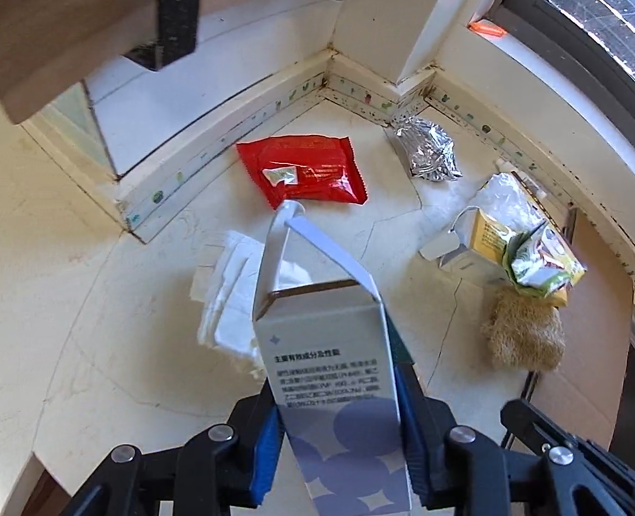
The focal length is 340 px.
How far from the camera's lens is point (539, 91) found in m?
0.31

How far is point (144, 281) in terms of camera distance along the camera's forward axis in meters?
0.21

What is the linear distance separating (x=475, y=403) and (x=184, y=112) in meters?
0.31

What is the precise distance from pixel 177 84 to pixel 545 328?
1.099 feet

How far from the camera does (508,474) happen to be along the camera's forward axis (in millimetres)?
59

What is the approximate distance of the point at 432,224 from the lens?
284 mm

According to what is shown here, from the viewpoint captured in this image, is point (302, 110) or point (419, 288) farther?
point (302, 110)

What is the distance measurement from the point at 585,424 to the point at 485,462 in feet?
0.98

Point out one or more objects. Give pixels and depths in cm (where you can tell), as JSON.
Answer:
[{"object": "littered counter", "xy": [80, 276], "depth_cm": 19.9}, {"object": "cream stone counter", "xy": [53, 276]}, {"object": "open-flapped carton", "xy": [337, 402], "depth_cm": 9.0}]

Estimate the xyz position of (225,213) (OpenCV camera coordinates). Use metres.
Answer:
(-0.069, -0.034, 0.246)

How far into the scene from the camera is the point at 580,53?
321mm

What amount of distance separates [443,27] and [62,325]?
1.473 feet

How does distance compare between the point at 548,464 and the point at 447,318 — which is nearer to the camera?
the point at 548,464

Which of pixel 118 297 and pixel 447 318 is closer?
pixel 118 297

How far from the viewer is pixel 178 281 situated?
0.21m

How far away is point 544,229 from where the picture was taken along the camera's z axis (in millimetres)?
223

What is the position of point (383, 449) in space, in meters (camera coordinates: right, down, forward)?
(0.020, 0.059, 0.091)

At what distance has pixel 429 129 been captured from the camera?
0.30 metres
